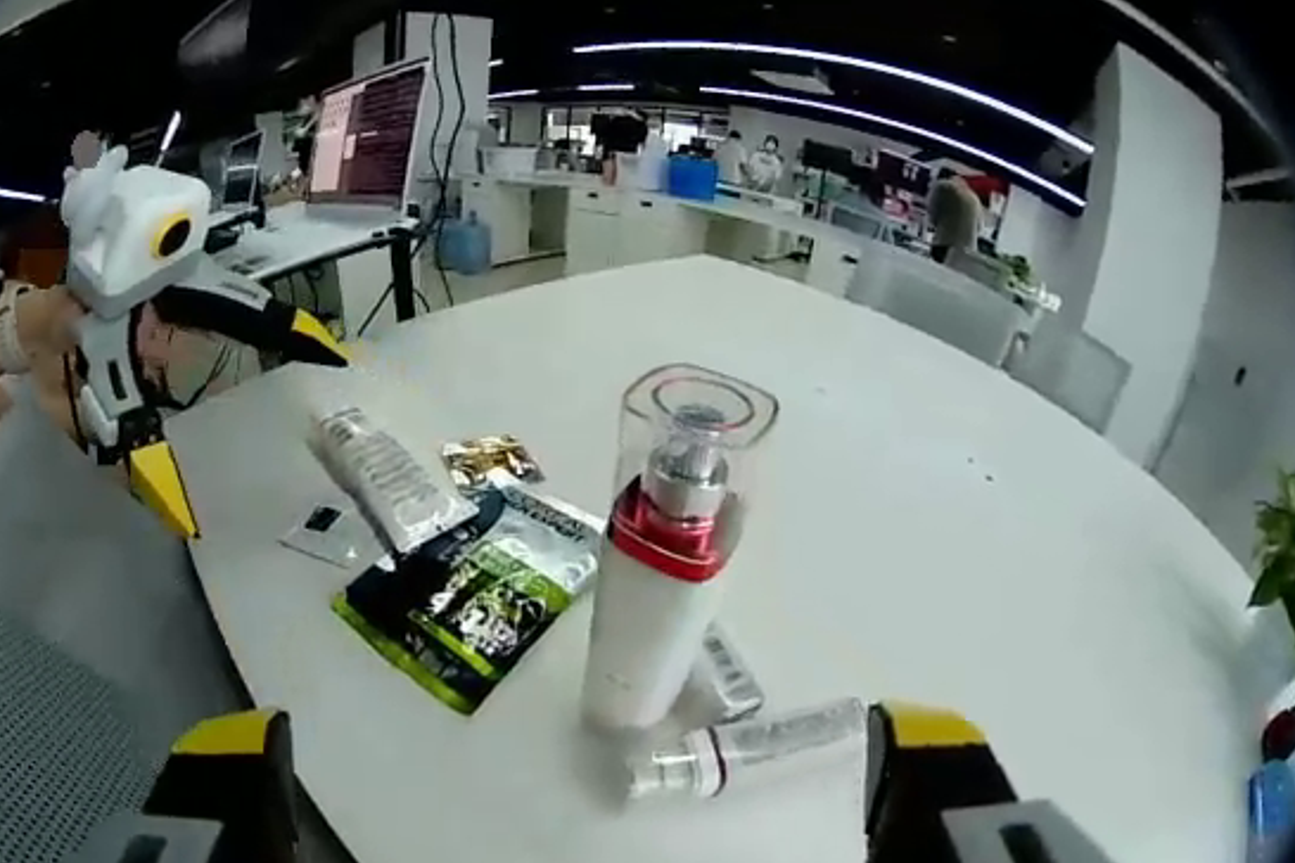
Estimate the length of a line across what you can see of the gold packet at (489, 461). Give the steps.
Physical span ≈ 6.6 cm
Edges: (445, 467), (530, 457)
Span in pixels = √((530 − 445)² + (467 − 457)²) = 86 px
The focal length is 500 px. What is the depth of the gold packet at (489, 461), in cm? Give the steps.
Distance = focal length × physical span ÷ span in pixels = 500 × 6.6 ÷ 86 = 38.4 cm
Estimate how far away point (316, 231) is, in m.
0.57
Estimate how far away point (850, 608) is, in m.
0.28
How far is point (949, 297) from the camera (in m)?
0.90
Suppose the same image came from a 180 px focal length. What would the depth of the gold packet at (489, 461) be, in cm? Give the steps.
Distance = focal length × physical span ÷ span in pixels = 180 × 6.6 ÷ 86 = 13.8 cm
